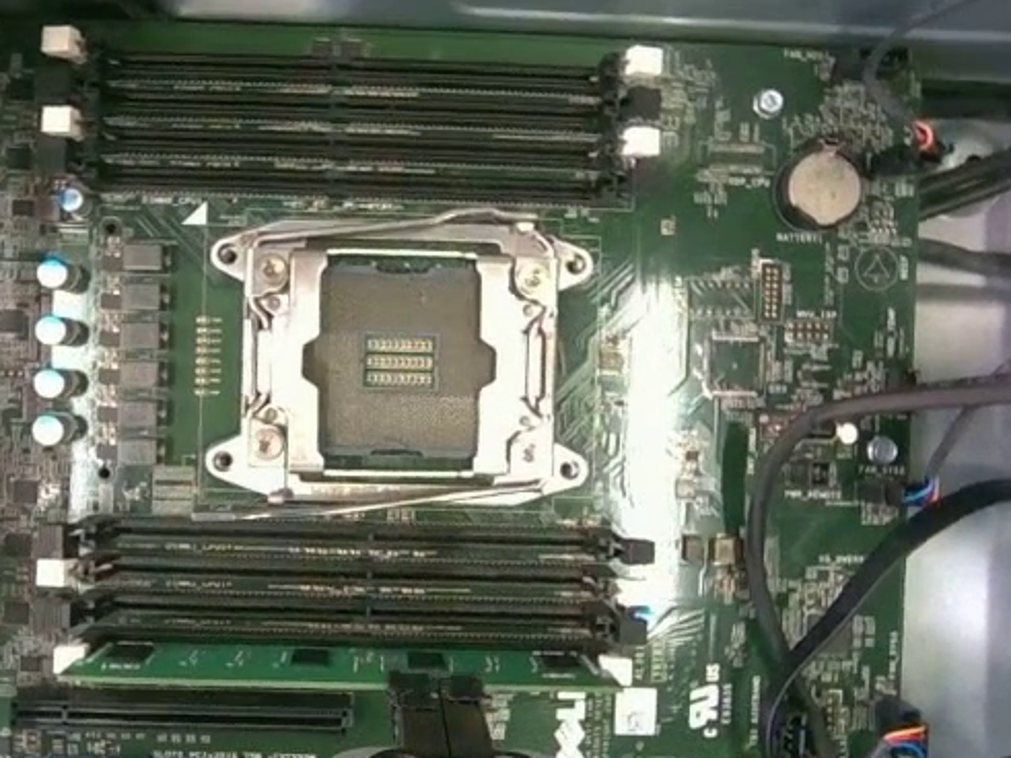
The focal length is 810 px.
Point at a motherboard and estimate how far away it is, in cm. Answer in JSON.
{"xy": [338, 371], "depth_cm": 21.8}
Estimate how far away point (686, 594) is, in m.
0.223
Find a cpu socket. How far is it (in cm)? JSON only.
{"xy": [396, 336], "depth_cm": 21.9}
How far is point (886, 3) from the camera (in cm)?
20.1
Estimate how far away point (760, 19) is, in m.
0.214
